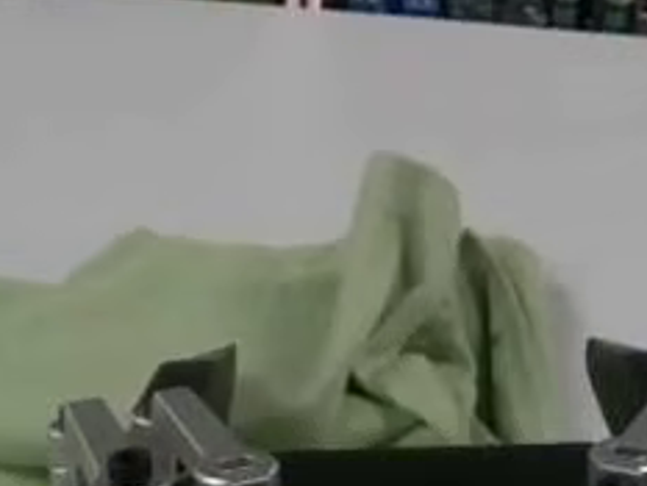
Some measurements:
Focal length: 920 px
Q: farther from camera: the surface at <506, 215> than the surface at <409, 404>?
A: Yes
Q: If you measured straight from the cloth seen at <373, 331> to the surface at <409, 404> with a ruler, what would you get in millimeters? Digits only.
A: 23
Q: what is distance between the surface at <340, 381> and the surface at <351, 51>
[millimeters] Digits only.
A: 273
